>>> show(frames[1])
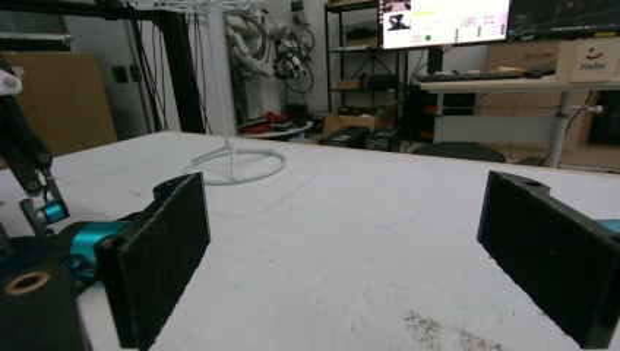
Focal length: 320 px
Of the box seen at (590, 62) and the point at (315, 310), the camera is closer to the point at (315, 310).
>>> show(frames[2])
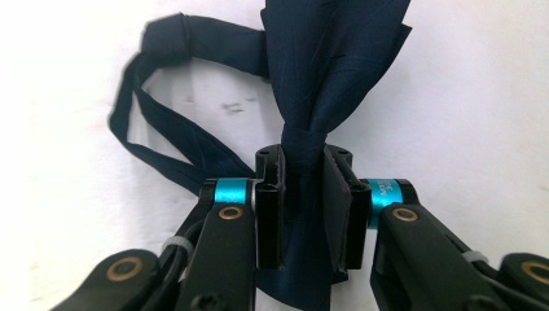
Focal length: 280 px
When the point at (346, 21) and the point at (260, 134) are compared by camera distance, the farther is the point at (260, 134).
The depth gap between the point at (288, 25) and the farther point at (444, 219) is 0.032m.
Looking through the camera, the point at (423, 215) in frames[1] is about 0.277m away.
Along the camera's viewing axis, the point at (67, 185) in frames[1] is 0.406m out.
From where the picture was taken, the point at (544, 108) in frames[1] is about 2.126m away.
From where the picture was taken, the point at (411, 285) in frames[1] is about 0.194m away.
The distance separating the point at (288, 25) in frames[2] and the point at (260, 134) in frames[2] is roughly 0.053m.
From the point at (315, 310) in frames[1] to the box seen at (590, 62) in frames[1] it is 1.449m.
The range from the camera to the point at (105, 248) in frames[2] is 0.126m.
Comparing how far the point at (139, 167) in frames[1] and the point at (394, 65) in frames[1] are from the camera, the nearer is the point at (139, 167) in frames[1].
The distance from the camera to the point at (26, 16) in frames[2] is 0.146m.
